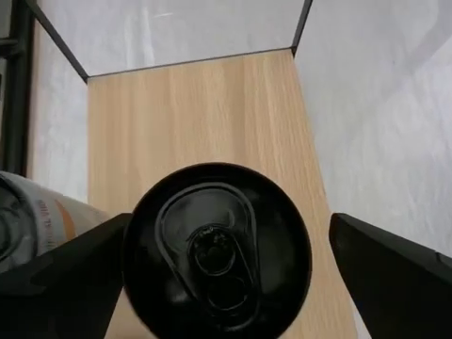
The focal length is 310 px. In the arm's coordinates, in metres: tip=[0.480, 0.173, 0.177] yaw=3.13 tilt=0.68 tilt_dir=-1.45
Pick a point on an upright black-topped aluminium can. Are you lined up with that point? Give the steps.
Upright black-topped aluminium can: at (216, 247)
Where the gripper would land if lowered straight down: (229, 225)
Gap right in the image ~ -0.003 m
Gap up in the image ~ -0.010 m
Image right, in the arm's axes = (cos(yaw), sin(yaw)) = (cos(3.13), sin(3.13)) = (-1.000, 0.012)
Image up, in the arm's axes = (-sin(yaw), cos(yaw)) = (-0.012, -1.000)
Move = gap right * image right + gap up * image up = -0.003 * (-1.000, 0.012) + (-0.010) * (-0.012, -1.000) = (0.003, 0.010) m
Goal = tip + move = (0.480, 0.173) + (0.003, 0.010) = (0.483, 0.183) m
Distance to move = sqrt(0.003**2 + 0.010**2) = 0.010 m
Lined up (within 0.02 m)? 0.010 < 0.02, so yes
